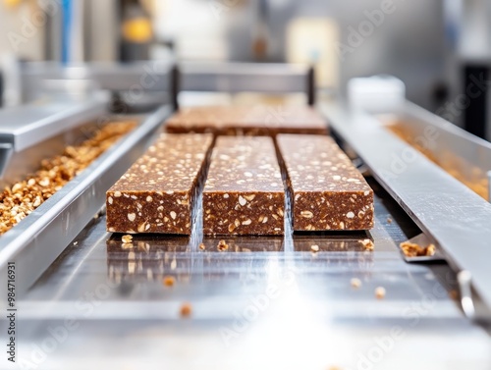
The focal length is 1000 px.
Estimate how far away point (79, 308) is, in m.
0.372
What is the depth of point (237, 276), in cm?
39.6
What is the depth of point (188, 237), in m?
0.433
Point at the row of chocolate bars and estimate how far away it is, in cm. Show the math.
Position in the image: (242, 177)
Endpoints: (108, 190), (359, 173)
Size in pixels = √((359 − 108)² + (190 − 173)²) = 252 px
Physical size ≈ 11.5 cm
Distance from the camera = focal length × physical size ÷ size in pixels = 1000 × 11.5 ÷ 252 = 45.6 cm
